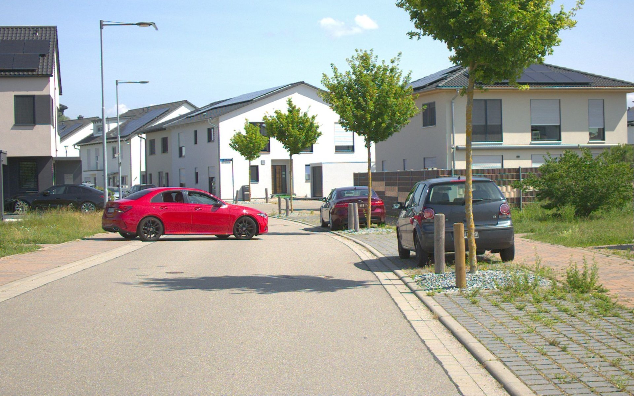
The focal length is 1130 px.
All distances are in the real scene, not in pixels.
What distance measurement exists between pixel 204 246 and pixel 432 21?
1137 cm

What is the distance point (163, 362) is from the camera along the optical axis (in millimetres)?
9335

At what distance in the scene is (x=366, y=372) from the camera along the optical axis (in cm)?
900

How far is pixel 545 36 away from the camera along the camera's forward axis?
593 inches

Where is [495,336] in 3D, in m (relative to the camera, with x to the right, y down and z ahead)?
(1.71, 1.33, 10.69)

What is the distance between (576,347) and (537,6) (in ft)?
22.3

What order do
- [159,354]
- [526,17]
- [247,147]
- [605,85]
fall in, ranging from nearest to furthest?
[159,354], [526,17], [605,85], [247,147]

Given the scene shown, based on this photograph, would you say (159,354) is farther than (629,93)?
No

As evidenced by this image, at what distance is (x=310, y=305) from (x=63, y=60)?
41.5 meters

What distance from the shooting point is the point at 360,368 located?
910cm

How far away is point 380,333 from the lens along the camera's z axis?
1125 centimetres

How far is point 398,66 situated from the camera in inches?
1375

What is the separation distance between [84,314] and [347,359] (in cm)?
411

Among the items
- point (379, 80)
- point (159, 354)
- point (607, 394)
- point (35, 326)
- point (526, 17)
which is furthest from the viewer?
point (379, 80)

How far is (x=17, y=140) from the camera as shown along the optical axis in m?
51.4

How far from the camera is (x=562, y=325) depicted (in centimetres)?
1108

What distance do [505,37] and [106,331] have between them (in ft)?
22.5

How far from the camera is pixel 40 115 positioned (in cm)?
5168

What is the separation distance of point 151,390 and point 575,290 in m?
7.21

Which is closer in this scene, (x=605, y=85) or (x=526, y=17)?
(x=526, y=17)

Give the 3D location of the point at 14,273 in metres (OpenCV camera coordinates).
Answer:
(-4.65, 1.23, 17.48)

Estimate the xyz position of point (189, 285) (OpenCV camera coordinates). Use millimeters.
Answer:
(-1776, 1290, 15949)
